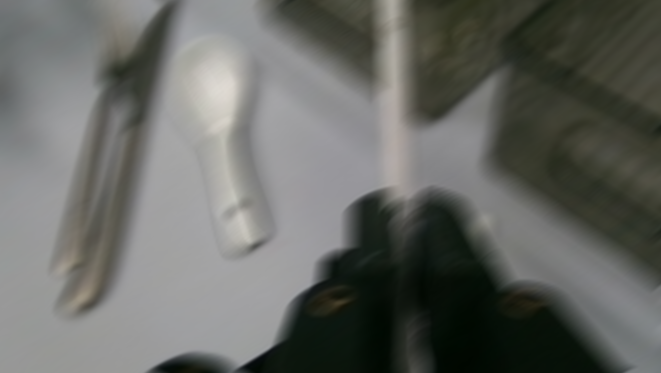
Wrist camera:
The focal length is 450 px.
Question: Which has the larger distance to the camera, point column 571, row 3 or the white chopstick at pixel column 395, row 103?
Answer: point column 571, row 3

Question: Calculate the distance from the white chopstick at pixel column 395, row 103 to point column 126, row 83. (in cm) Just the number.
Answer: 23.9

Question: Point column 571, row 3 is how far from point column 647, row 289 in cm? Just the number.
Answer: 12.2

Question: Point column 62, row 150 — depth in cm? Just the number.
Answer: 28.0

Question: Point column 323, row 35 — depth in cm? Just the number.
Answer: 26.1

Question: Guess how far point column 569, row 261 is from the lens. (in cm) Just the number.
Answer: 18.7

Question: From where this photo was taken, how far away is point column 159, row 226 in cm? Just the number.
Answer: 23.7

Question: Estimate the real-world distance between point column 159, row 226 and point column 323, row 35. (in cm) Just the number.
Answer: 14.0

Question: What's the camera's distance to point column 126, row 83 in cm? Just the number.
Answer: 29.6

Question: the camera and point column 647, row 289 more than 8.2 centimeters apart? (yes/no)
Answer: yes

